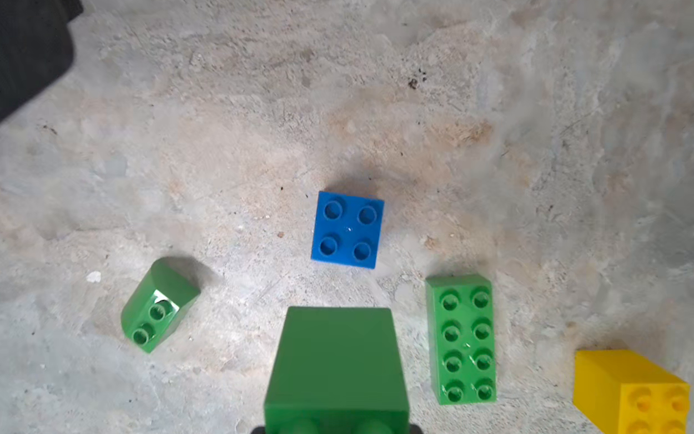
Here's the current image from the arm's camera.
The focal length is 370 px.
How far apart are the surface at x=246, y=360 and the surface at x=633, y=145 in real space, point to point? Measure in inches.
9.9 in.
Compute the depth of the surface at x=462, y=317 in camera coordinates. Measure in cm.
20.5 cm.
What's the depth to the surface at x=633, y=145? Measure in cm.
21.7 cm.
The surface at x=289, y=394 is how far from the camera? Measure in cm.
8.1 cm.
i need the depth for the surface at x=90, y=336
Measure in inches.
8.8 in.
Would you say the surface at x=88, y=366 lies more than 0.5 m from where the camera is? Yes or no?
No.
